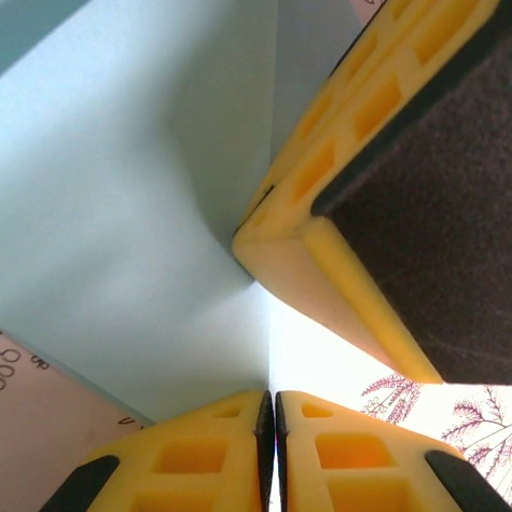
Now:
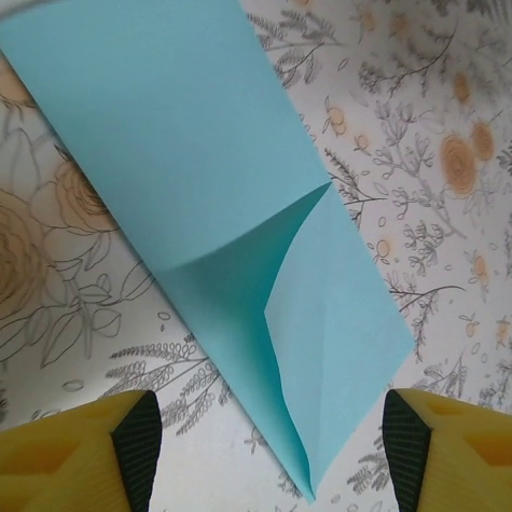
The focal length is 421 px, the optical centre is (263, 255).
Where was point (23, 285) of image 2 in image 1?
out of view
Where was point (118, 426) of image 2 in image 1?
on the gripper
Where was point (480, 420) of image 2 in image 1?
on the gripper
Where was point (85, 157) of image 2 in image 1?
out of view
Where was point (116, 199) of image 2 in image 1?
out of view
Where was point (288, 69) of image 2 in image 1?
out of view
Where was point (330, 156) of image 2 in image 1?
out of view
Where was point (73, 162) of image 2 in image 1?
out of view
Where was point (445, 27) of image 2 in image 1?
out of view
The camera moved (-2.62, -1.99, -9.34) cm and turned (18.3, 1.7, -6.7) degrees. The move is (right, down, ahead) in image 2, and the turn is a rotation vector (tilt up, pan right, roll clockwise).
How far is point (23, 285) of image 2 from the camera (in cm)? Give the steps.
Same point in image 1: out of view, so can't triangulate
Estimated depth ~ 12.0 cm
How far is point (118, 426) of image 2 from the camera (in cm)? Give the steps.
Same point in image 1: it moves with the camera, so can't triangulate
Estimated depth ~ 7.2 cm
